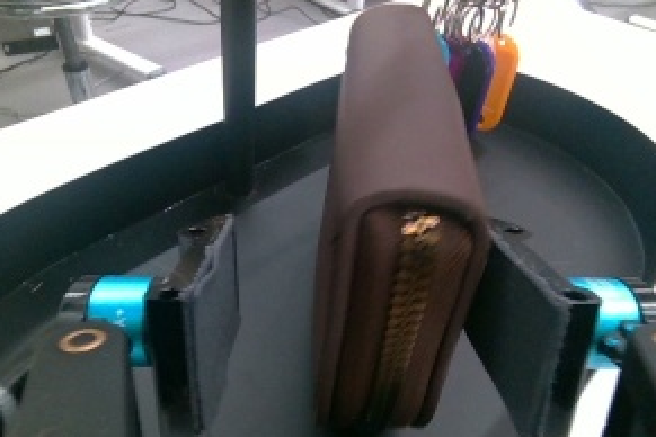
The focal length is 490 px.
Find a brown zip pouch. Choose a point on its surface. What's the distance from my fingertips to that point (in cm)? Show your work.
Where the fingertips would meet: pixel (348, 282), depth ≈ 11.4 cm
Brown zip pouch: pixel (404, 233), depth ≈ 8.5 cm
Forward = object depth - fingertip depth = 8.5 - 11.4 = -2.9 cm
Right of the fingertips ≈ 0.7 cm
Down from the fingertips ≈ -1.0 cm
Straight-line distance = √(forward² + right² + down²) = √((-2.9)² + 0.7² + (-1.0)²) = 3.1 cm
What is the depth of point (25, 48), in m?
1.674
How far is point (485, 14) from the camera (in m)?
0.199
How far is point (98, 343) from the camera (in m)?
0.069
